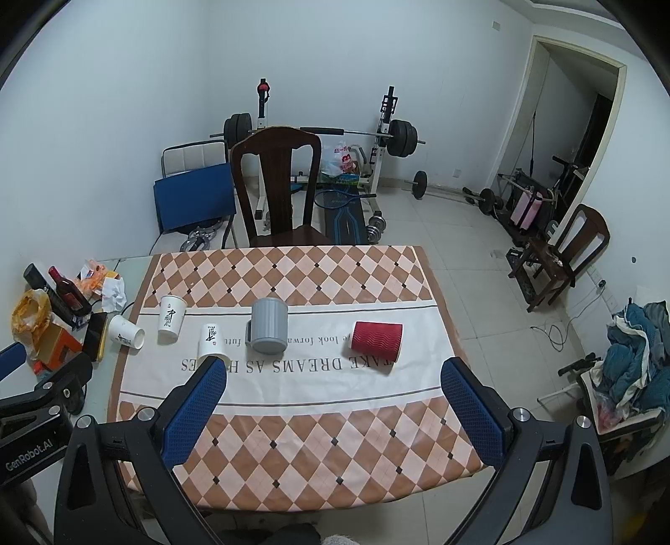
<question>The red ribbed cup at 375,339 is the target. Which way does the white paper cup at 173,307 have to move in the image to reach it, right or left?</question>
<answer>right</answer>
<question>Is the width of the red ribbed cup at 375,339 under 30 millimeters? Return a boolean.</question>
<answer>False</answer>
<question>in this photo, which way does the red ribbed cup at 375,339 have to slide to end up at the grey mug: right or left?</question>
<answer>left</answer>
